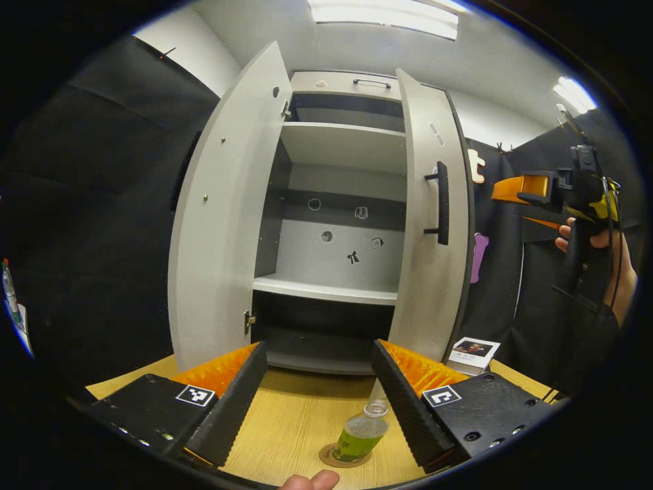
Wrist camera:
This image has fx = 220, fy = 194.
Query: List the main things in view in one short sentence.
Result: There is an open cabinet, a bottle on a round coaster, a wooden table, black curtains, ceiling lights, gripper jaws and a person's hand holding another gripper.
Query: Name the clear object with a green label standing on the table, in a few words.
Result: a plastic bottle
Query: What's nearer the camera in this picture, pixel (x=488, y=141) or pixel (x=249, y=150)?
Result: Pixel (x=249, y=150)
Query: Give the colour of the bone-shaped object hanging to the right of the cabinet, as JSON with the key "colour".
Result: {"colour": "purple"}
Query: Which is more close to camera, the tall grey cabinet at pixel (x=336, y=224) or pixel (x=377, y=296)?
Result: Pixel (x=377, y=296)
